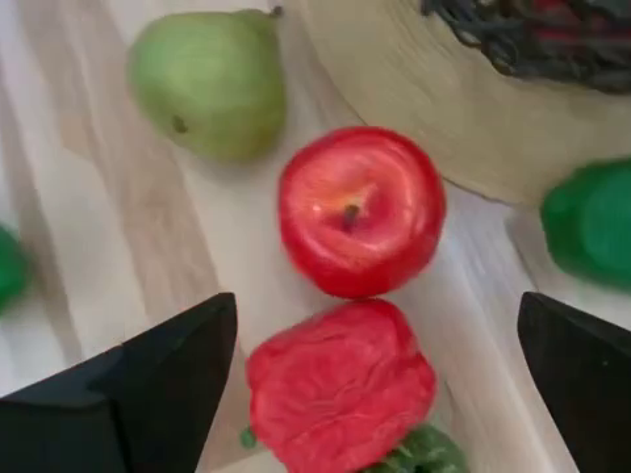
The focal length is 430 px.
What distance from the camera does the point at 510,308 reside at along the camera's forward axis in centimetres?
22.4

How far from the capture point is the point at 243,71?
0.20m

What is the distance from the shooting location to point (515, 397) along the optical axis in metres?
0.22

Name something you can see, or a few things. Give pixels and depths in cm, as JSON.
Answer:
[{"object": "red pepper", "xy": [339, 385], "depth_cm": 17.2}, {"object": "red apple", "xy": [360, 208], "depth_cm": 17.6}]

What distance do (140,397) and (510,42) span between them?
18.0cm

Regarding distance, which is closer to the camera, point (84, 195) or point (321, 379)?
point (321, 379)

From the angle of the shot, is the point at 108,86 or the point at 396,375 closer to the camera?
the point at 396,375

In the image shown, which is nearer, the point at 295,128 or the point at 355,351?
the point at 355,351

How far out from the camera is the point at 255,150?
22.7 centimetres

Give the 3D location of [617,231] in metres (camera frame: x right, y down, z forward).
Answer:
(0.129, -0.002, 0.174)

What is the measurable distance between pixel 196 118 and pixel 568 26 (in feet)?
0.52

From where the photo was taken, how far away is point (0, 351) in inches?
10.29

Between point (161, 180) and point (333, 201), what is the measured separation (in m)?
0.13

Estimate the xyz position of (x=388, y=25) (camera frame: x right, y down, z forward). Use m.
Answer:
(0.045, -0.128, 0.257)

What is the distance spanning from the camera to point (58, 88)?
0.28 meters

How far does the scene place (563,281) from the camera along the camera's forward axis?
222 millimetres

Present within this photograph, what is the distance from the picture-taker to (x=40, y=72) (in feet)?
0.95

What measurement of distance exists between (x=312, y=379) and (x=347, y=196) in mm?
77
